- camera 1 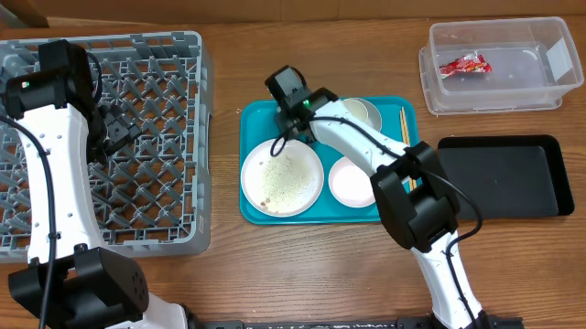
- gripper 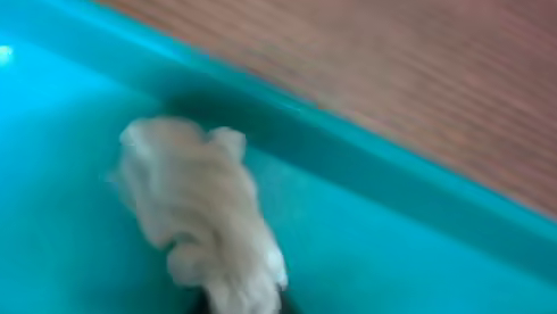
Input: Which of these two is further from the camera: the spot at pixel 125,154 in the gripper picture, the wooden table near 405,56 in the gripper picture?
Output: wooden table near 405,56 in the gripper picture
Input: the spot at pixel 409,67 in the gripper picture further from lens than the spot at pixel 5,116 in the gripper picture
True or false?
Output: True
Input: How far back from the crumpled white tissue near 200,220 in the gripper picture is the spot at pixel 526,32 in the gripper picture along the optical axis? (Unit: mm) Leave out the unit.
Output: 49
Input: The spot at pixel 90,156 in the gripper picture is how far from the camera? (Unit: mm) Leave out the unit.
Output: 109
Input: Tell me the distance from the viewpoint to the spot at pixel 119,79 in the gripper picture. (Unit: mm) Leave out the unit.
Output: 110
